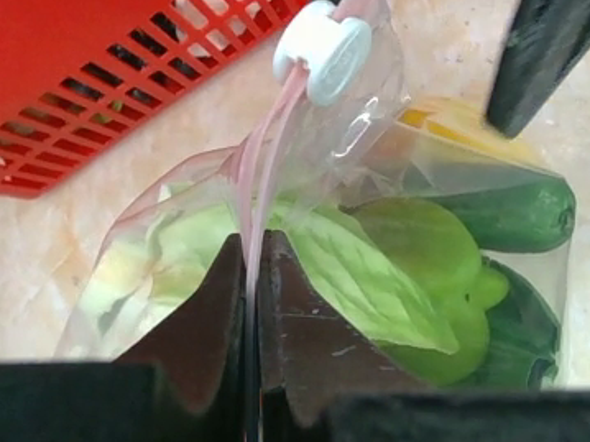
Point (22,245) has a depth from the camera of 51 cm.
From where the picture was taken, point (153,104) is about 47 cm away.
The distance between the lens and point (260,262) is 13 cm.
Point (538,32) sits 11 cm from the camera.
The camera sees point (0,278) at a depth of 51 cm.
